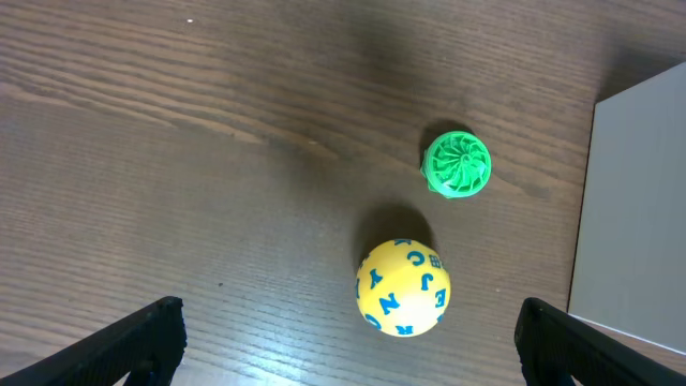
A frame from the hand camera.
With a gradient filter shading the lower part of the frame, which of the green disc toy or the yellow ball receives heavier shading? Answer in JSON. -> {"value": "the yellow ball"}
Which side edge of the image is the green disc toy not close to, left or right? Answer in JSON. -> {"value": "left"}
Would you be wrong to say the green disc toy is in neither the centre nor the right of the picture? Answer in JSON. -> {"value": "yes"}
